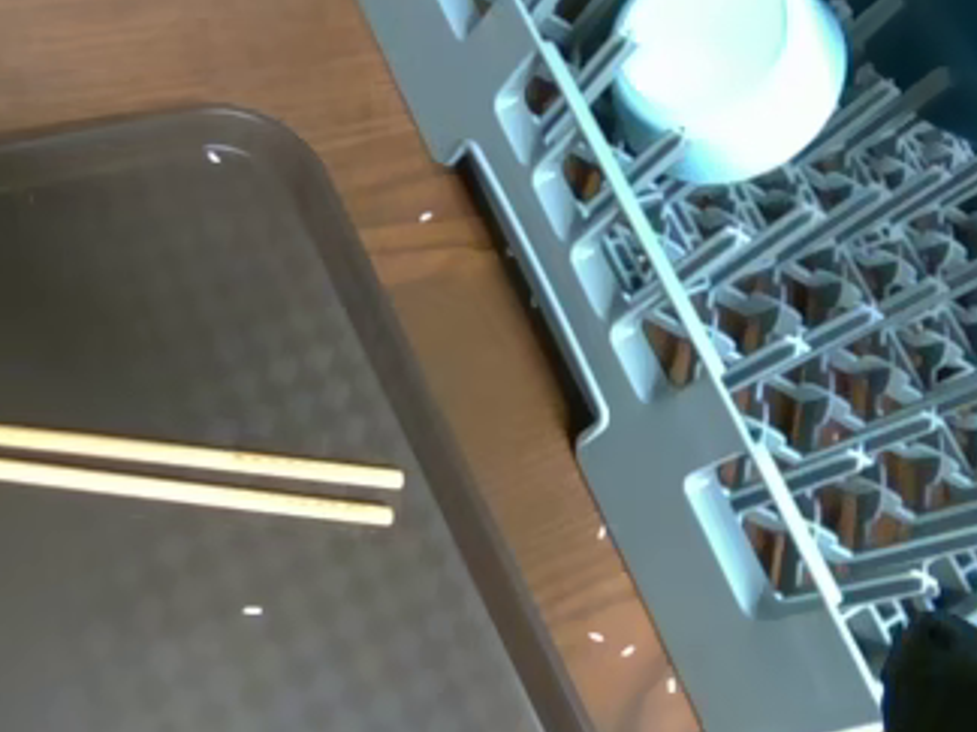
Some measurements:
Could you work out how far sideways the hand has to go to line up with the wooden chopsticks at (119, 486), in centimetres? Count right as positive.
-11.7
Tell me whether the jaws would still fall short of the wooden chopsticks at (119, 486) once pushed 40 cm along their axis. Return a boolean.
False
